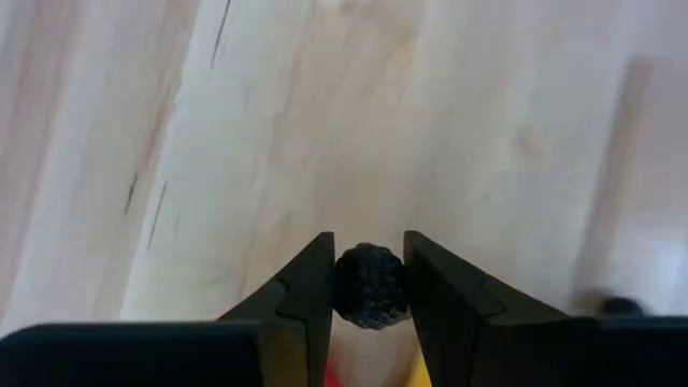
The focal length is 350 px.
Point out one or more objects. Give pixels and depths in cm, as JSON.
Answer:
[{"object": "small dark bumpy berry", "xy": [371, 284], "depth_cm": 9.6}]

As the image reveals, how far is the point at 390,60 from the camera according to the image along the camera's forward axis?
141 millimetres

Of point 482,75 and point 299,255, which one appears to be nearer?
point 299,255

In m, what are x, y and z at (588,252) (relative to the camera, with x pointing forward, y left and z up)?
(0.141, -0.101, -0.024)

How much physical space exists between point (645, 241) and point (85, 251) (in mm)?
227

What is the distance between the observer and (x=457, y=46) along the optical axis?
0.142m

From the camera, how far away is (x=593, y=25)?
0.143 metres

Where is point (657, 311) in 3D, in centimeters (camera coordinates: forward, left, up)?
(14.2, -12.9, -4.9)

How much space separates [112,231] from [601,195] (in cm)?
19.8

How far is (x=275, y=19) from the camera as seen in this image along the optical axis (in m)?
0.141

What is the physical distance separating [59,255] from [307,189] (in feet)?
0.334

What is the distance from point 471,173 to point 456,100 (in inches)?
1.19

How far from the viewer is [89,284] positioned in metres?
0.137

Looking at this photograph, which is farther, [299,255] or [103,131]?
[103,131]

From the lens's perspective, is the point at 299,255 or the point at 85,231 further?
the point at 85,231

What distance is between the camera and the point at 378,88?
0.141 metres

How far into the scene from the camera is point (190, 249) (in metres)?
0.138

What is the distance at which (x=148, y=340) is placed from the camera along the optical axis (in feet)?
0.114
